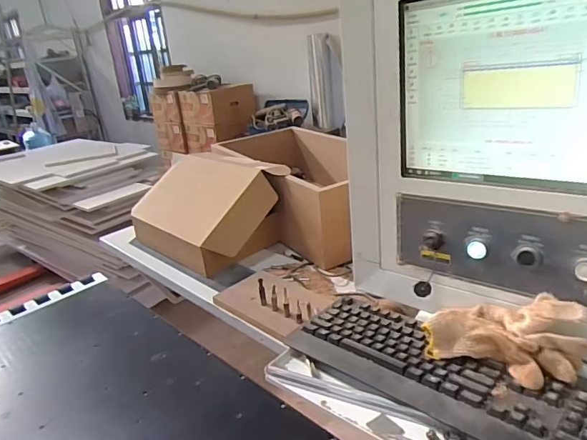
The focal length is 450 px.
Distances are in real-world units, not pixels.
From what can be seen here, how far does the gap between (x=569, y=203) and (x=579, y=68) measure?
157 mm

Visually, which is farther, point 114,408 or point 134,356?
point 134,356

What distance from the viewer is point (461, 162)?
642 mm

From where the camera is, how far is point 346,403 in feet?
2.020

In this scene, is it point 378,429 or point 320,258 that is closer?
point 378,429

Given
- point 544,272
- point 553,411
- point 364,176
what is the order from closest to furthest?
1. point 553,411
2. point 544,272
3. point 364,176

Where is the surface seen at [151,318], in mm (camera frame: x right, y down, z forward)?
(-387, 269, 1207)

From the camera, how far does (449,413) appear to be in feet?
1.836

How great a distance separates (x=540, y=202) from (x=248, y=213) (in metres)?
0.670

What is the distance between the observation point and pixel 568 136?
0.559 m

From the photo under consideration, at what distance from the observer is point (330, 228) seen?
1.051 meters

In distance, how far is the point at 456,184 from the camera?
0.658 m

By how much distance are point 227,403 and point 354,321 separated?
36.8cm

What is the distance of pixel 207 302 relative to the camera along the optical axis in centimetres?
99.1

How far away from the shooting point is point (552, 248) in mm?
596

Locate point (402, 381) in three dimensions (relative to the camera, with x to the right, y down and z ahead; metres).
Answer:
(0.143, 0.214, 0.608)

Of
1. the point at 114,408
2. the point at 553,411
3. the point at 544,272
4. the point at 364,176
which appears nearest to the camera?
the point at 553,411

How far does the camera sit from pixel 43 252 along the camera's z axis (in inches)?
98.61

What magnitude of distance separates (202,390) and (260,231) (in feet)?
1.298

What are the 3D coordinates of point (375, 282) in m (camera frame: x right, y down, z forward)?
(0.143, 0.110, 0.802)

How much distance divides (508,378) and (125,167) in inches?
98.88

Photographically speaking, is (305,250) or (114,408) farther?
(305,250)

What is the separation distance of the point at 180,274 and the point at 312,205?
0.362 m
